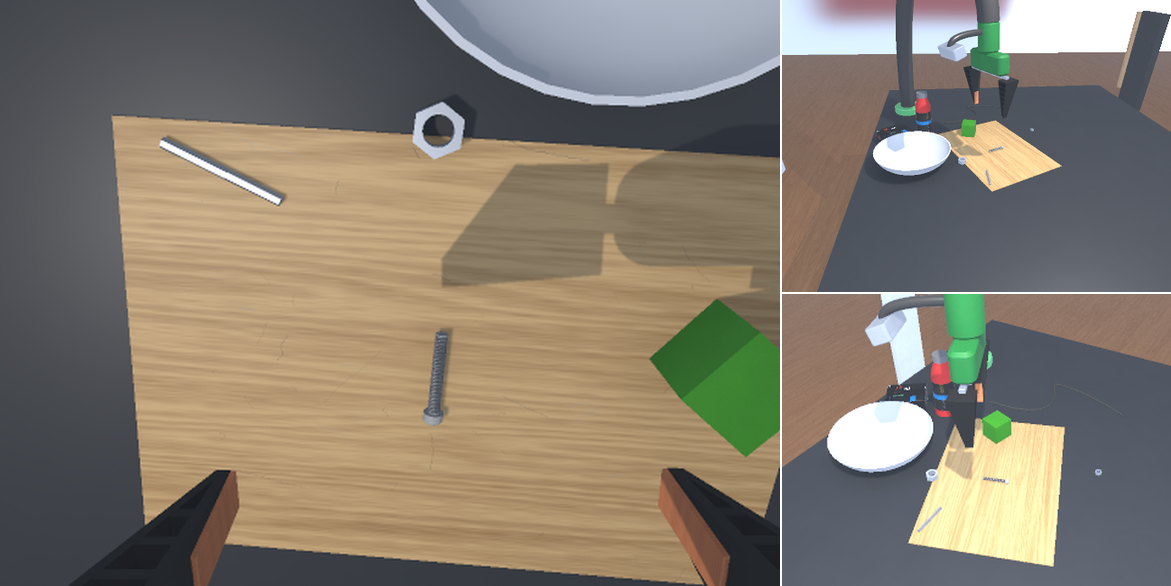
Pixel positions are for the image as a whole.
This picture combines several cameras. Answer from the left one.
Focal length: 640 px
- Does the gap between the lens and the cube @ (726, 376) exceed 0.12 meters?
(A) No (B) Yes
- B
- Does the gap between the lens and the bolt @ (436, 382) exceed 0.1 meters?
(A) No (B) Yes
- B
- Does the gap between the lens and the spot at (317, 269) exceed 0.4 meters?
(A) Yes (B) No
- B
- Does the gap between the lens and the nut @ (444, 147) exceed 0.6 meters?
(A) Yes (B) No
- B
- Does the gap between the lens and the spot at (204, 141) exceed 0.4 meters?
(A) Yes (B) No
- B
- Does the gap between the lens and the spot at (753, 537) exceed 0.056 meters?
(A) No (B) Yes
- B
